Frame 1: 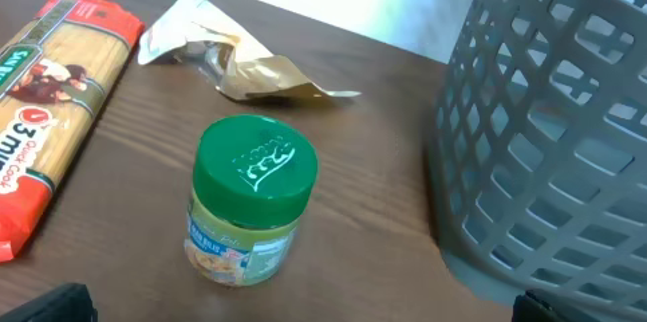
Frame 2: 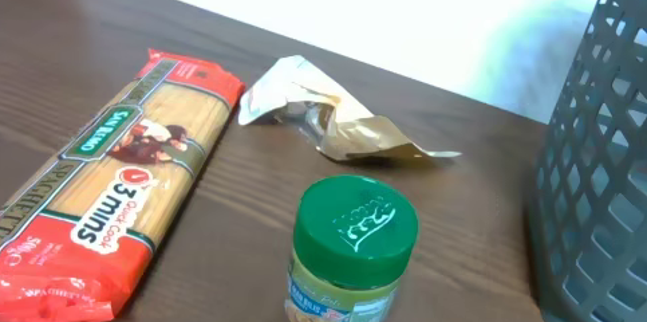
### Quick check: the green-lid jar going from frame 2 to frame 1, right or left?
left

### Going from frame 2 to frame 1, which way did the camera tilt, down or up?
down

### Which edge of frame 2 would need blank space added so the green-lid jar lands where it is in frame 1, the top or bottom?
bottom

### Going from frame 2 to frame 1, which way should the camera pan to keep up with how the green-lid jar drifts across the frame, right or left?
left

